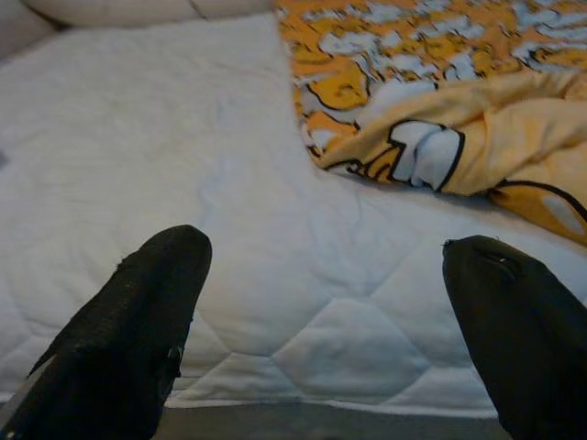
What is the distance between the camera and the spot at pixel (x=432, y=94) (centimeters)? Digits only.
42.0
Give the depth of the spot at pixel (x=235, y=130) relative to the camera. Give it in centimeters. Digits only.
57.0
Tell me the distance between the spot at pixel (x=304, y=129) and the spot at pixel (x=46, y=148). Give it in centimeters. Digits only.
39.7
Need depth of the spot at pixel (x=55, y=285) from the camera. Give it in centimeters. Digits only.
38.5
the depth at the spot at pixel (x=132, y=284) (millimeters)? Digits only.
69
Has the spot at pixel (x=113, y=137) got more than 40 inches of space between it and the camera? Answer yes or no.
no
